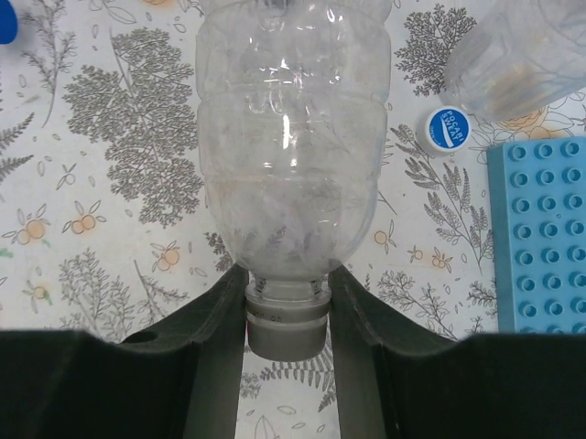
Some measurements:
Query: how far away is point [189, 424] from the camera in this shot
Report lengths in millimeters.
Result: about 68 millimeters
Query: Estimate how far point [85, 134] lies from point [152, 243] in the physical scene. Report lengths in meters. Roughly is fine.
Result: about 0.09 meters
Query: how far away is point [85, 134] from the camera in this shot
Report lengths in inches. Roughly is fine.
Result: about 9 inches
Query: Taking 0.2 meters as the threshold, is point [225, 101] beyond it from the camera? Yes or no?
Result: no
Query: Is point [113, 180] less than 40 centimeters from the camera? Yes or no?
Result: yes
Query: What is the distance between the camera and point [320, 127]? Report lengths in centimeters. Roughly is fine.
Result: about 10 centimeters
